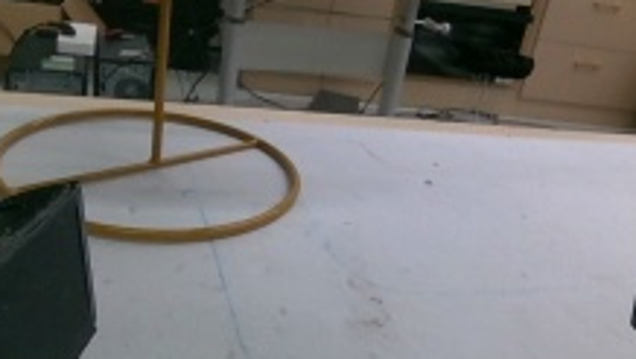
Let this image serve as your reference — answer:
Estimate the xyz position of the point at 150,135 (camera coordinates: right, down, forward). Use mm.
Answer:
(-108, -28, 401)

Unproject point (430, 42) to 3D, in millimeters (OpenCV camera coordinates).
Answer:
(449, -551, 2559)

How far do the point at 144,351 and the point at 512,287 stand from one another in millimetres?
173

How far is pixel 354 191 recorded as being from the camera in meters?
0.37

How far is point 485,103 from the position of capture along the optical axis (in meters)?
2.78

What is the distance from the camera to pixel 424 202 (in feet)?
1.22

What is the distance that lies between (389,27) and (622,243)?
181.5 centimetres

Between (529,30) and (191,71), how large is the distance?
1425 mm

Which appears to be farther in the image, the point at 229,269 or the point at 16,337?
the point at 229,269

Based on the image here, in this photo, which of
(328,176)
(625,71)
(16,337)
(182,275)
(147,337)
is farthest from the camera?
(625,71)

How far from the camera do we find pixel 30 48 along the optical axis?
1.53 meters

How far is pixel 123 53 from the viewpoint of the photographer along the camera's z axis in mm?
1653

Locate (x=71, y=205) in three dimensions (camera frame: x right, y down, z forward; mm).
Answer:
(-35, 4, 88)

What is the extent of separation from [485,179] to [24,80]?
127.2 centimetres

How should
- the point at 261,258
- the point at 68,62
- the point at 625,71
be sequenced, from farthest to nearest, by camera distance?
the point at 625,71 → the point at 68,62 → the point at 261,258

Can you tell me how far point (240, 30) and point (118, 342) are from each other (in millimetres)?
1746

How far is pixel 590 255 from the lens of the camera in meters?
0.34

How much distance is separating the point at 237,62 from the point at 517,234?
163.8cm

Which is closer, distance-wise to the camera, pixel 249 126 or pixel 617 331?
pixel 617 331

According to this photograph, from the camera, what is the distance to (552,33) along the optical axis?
2.71m

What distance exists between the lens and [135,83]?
165.3 cm

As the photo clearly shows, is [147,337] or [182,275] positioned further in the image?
[182,275]

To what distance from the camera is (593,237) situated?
0.37 m
